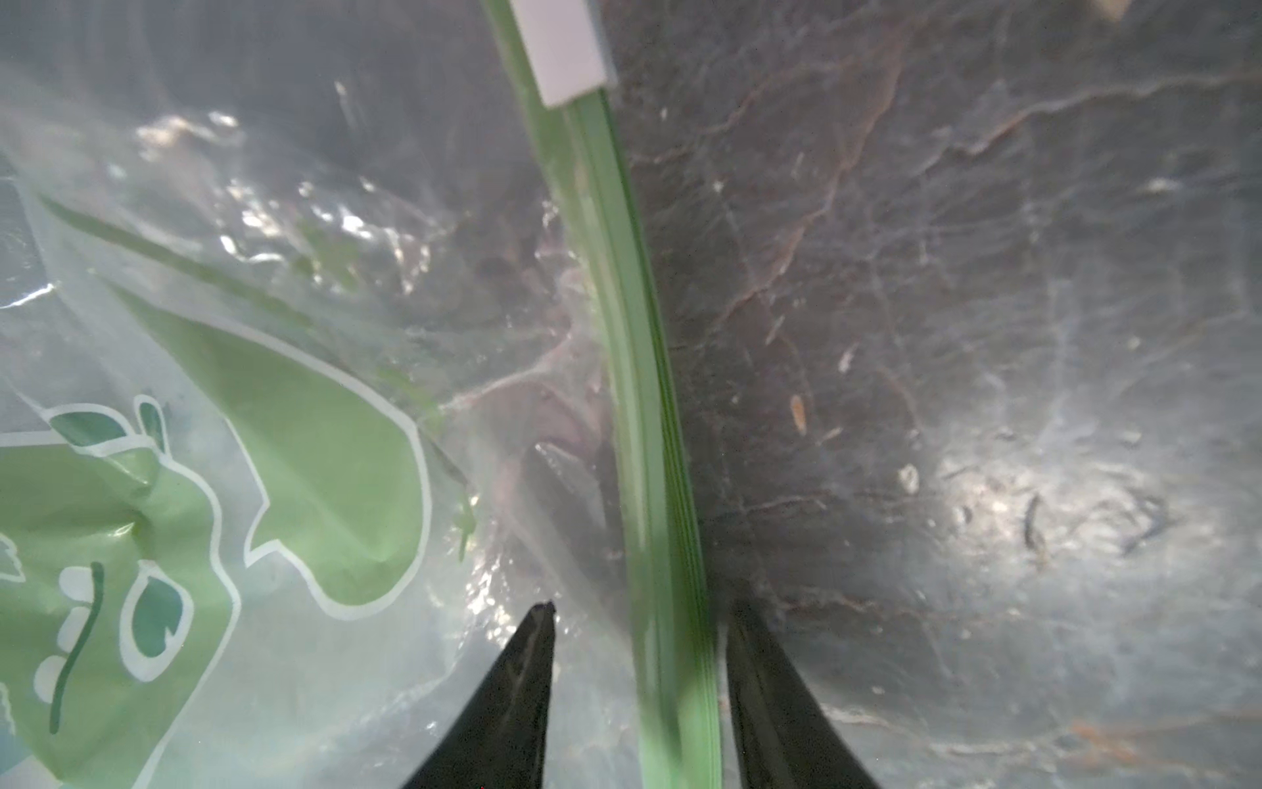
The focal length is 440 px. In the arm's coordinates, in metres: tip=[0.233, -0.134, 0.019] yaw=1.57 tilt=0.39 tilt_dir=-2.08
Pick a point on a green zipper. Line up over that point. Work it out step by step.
Green zipper: pixel (685, 732)
Spot straight below the gripper: (637, 631)
Offset right in the picture ≈ 0.013 m
Offset up in the picture ≈ -0.012 m
Picture right, in the arm's axes = (cos(yaw), sin(yaw)) = (cos(1.57), sin(1.57)) = (0.001, 1.000)
Picture up, in the arm's axes = (-sin(yaw), cos(yaw)) = (-1.000, 0.001)
Move = offset right · picture right + offset up · picture up = 0.013 · (0.001, 1.000) + (-0.012) · (-1.000, 0.001) = (0.012, 0.013) m
New position = tip + move = (0.233, -0.134) + (0.012, 0.013) = (0.245, -0.121) m
Length of the move = √(0.012² + 0.013²) = 0.018 m
Already lined up (within 0.02 m)? 0.018 < 0.02, so yes
